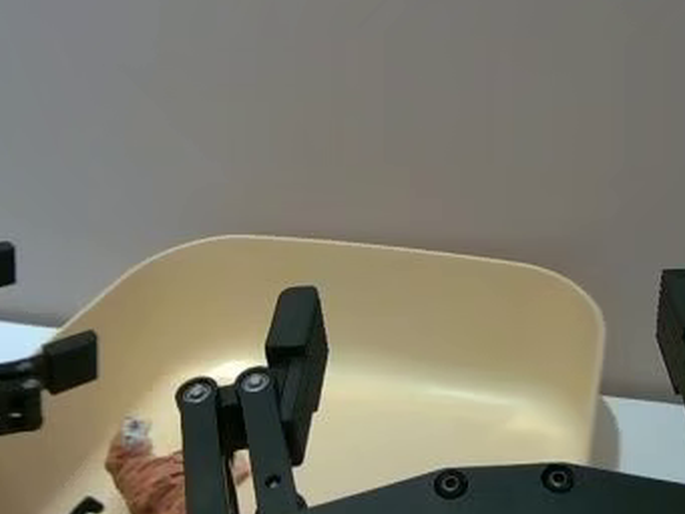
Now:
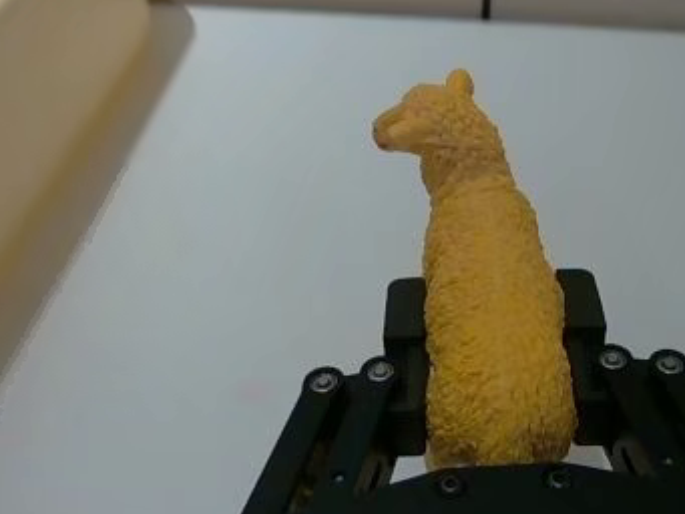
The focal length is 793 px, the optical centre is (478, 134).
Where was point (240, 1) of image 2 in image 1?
[641, 391]
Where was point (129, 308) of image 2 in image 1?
out of view
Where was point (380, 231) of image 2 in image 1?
out of view
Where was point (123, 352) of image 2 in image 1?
out of view
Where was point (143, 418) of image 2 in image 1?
out of view
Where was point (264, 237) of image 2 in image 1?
out of view
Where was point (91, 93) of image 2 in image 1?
out of view
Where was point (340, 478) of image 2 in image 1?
on the gripper
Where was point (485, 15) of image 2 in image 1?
out of view
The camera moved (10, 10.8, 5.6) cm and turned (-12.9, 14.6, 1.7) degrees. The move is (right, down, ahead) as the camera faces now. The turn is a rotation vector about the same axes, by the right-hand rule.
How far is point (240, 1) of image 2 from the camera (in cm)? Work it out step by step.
In image 1: (641, 391)
Lens distortion: small
Without the rotation = (641, 391) rotated by (12.9, -14.6, -1.7) degrees = (438, 199)
Disparity in x = 438 - 240 = 198 px
Pixels from centre = 438 - 478 = -40 px
Depth = (focal length · move right - pixels from centre · move ahead) / disparity = (793 · 10 - (-40) · 5.6) / 198 = (7930 - (-224)) / 198 = 8154 / 198 = 41.2 cm
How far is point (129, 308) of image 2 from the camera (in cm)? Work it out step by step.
In image 1: out of view, so can't triangulate
Depth by eye ≈ 25.0 cm
